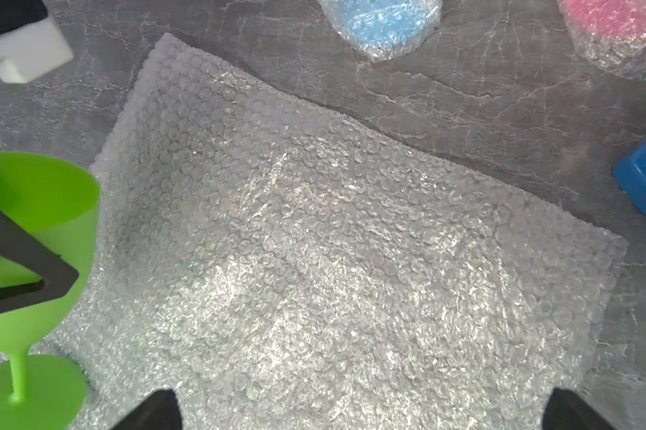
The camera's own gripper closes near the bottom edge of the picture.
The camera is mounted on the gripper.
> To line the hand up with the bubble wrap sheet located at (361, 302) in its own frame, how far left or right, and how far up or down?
The gripper should go 0.001 meters right and 0.091 meters down.
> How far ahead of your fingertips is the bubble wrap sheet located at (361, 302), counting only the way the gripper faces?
I'd say 0.142 meters.
